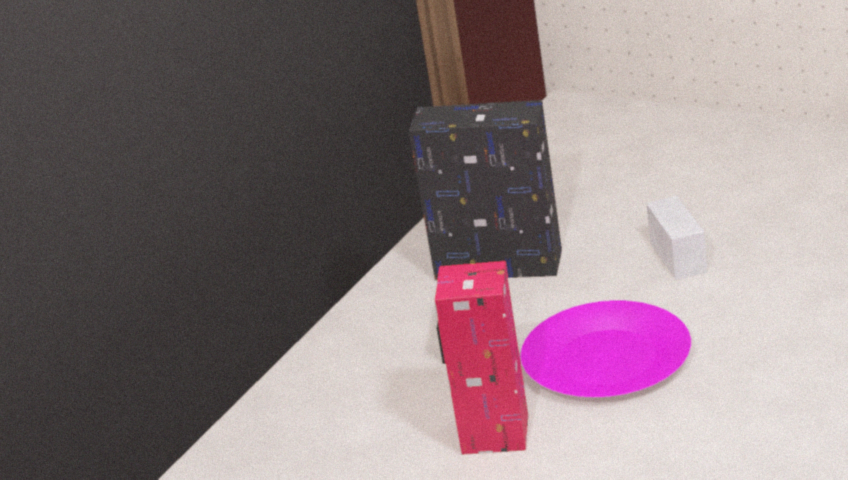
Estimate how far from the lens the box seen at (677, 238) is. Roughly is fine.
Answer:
2.3 metres
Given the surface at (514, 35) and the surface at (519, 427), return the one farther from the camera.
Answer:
the surface at (514, 35)
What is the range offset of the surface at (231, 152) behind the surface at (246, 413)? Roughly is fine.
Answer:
0.3 metres
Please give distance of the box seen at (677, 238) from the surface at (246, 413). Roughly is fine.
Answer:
0.6 metres
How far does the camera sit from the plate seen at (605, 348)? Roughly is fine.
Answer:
2.2 metres
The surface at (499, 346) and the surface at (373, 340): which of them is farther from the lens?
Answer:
the surface at (373, 340)
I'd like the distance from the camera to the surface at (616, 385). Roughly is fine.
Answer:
2.1 metres
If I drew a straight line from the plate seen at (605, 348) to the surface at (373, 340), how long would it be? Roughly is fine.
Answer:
0.3 metres
